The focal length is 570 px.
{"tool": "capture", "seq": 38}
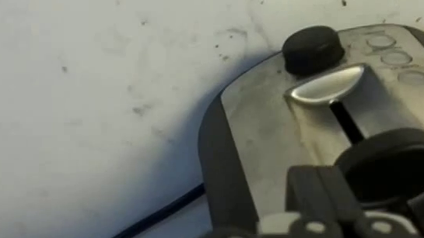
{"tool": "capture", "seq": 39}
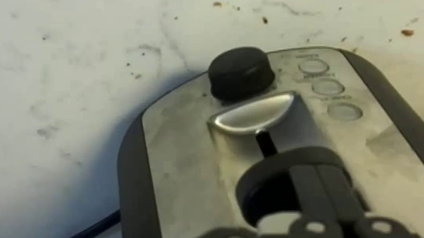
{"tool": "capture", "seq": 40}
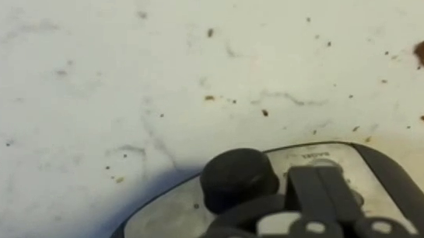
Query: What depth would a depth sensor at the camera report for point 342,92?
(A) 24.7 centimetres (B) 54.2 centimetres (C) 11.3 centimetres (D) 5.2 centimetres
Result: A
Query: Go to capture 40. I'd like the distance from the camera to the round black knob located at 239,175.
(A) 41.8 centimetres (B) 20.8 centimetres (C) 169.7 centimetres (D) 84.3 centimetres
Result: B
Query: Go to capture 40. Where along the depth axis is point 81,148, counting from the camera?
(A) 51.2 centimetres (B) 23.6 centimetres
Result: B
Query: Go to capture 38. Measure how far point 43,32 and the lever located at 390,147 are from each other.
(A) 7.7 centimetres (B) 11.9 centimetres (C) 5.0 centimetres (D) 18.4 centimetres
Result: D
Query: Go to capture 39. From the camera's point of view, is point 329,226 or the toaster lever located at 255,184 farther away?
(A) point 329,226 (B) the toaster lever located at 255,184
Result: B
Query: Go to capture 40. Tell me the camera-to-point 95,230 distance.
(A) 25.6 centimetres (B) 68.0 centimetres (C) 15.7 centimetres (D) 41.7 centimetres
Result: A
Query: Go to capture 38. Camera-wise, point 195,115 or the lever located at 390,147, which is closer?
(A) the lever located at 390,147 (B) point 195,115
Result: A
